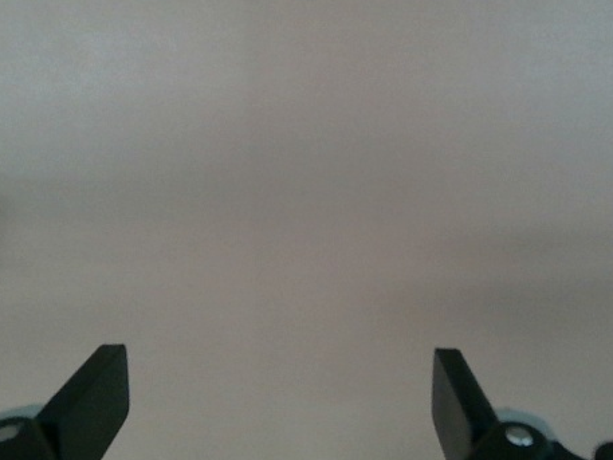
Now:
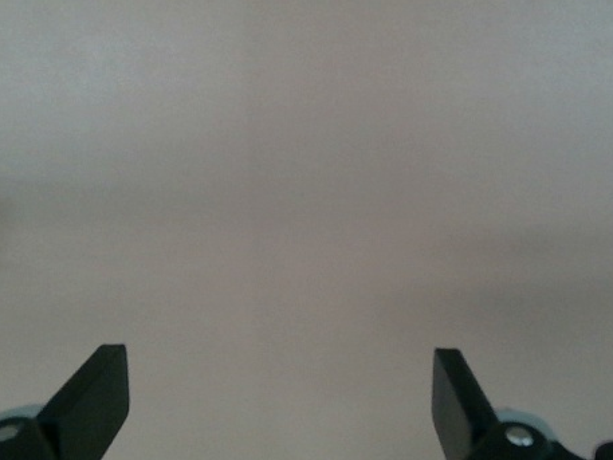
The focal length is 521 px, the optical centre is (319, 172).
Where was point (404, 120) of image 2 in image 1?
[406, 118]
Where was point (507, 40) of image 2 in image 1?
[509, 39]
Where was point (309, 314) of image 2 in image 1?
[310, 313]
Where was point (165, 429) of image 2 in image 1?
[165, 429]
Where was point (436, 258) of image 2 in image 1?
[437, 257]
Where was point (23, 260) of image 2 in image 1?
[23, 259]
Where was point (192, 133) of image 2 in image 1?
[193, 131]
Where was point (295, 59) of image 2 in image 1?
[297, 58]
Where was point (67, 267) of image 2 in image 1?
[67, 266]
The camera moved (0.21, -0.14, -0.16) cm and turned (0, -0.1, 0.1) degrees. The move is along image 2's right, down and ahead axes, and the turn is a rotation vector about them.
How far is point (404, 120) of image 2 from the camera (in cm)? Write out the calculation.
In image 1: (406, 118)
Lens distortion: small
With the camera's turn undone = (406, 118) rotated by (0, 0.1, -0.1) degrees = (407, 118)
Parallax in x = 407 - 404 = 3 px, too small to triangulate
Depth by eye ≈ 57.8 cm
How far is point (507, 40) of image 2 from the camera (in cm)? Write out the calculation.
In image 1: (509, 39)
Lens distortion: small
With the camera's turn undone = (509, 39) rotated by (0, 0.1, -0.1) degrees = (510, 39)
Parallax in x = 510 - 507 = 3 px, too small to triangulate
Depth by eye ≈ 57.0 cm
